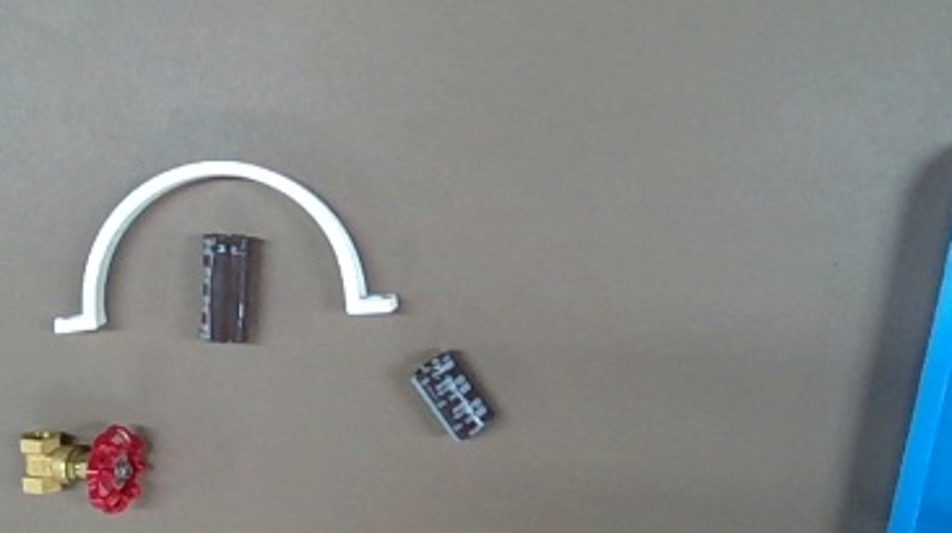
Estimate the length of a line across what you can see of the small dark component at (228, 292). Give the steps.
Real span ~ 6.1 cm
Endpoints: (227, 342), (231, 236)
Apparent span = sqrt((231 - 227)**2 + (342 - 236)**2) = 106 px
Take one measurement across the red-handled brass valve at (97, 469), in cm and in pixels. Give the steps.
Real span ~ 7.2 cm
Endpoints: (27, 469), (144, 469)
Apparent span = 144 - 27 = 117 px
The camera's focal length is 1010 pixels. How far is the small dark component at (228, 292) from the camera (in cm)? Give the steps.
Depth = focal length * real span / apparent span = 1010 * 6.1 / 106 = 58.1 cm
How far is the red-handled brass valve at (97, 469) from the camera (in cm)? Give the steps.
Depth = focal length * real span / apparent span = 1010 * 7.2 / 117 = 62.2 cm
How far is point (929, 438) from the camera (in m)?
0.557
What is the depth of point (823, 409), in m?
0.590
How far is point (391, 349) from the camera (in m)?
0.601
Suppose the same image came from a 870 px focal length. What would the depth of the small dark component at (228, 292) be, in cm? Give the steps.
Depth = focal length * real span / apparent span = 870 * 6.1 / 106 = 50.1 cm
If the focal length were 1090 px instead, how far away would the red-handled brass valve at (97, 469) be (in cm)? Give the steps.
Depth = focal length * real span / apparent span = 1090 * 7.2 / 117 = 67.1 cm
